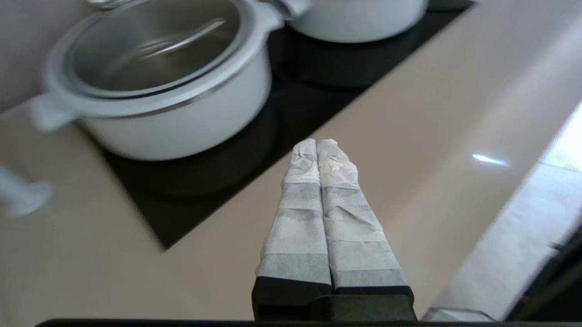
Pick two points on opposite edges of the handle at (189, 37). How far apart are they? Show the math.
Physical size ≈ 16.4 cm
Opposite edges: (154, 56), (224, 19)
Size in pixels = √((224 − 154)² + (56 − 19)²) = 79 px
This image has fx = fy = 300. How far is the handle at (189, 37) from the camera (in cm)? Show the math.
Depth = focal length × physical size / size in pixels = 300 × 16.4 / 79 = 62.3 cm
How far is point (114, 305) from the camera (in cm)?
35.1
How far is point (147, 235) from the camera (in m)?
0.400
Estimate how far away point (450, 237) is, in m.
0.367
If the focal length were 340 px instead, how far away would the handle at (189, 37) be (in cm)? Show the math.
Depth = focal length × physical size / size in pixels = 340 × 16.4 / 79 = 70.6 cm
